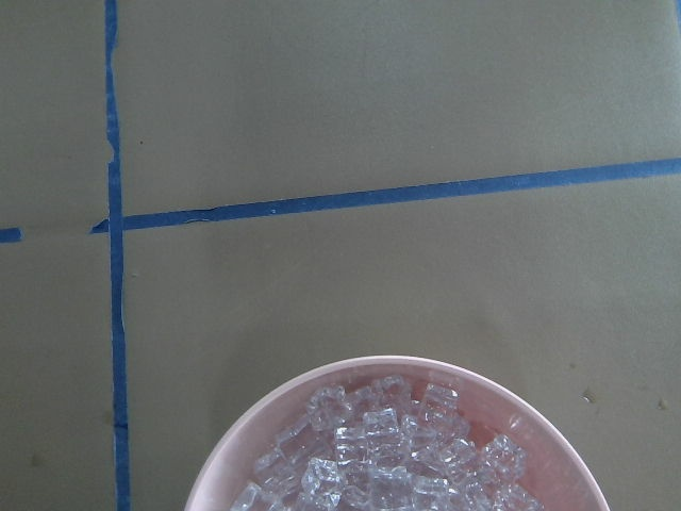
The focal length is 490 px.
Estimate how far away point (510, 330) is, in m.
0.322
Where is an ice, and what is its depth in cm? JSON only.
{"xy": [330, 410], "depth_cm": 28.0}
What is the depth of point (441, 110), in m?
0.340
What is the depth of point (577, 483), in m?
0.221
